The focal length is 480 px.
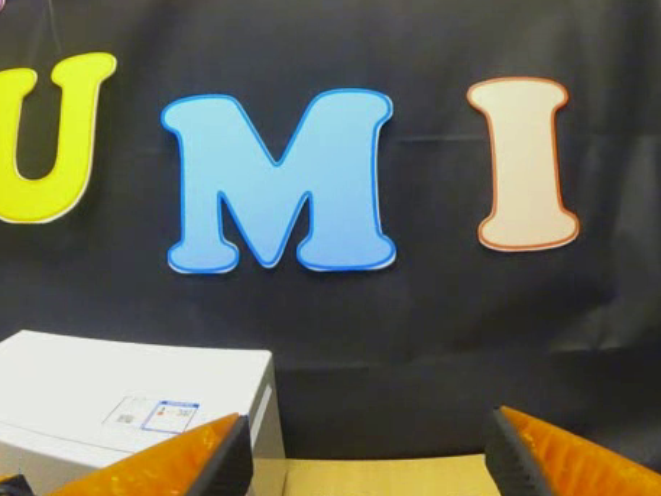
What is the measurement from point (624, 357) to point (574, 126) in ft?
1.470

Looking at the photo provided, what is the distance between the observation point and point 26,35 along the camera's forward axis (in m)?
0.600

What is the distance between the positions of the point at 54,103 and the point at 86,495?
745mm

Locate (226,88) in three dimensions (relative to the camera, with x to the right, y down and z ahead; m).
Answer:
(-0.157, -0.263, 0.633)

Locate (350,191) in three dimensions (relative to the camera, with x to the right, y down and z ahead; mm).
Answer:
(28, -91, 652)

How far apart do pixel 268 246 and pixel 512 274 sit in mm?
367

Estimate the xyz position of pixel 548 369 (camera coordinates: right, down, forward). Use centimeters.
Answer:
(34.7, 22.8, 66.3)

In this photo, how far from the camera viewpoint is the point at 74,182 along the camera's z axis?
2.094ft

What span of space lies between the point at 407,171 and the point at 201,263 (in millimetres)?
337

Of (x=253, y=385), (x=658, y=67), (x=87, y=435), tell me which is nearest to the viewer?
(x=87, y=435)

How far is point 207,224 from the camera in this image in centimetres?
65.8

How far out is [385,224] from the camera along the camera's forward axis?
2.152ft

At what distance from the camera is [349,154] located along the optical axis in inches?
25.46

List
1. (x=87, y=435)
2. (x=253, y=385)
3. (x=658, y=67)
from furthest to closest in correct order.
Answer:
1. (x=658, y=67)
2. (x=253, y=385)
3. (x=87, y=435)

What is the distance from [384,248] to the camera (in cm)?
66.1

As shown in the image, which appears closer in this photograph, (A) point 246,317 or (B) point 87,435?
(B) point 87,435

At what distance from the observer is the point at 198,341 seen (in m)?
0.680

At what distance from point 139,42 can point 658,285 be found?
37.55 inches

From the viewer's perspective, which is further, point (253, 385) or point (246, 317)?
point (246, 317)

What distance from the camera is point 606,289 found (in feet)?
2.155

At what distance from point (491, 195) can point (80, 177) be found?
631 millimetres

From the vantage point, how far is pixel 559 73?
629 mm

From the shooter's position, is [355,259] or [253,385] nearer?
[253,385]
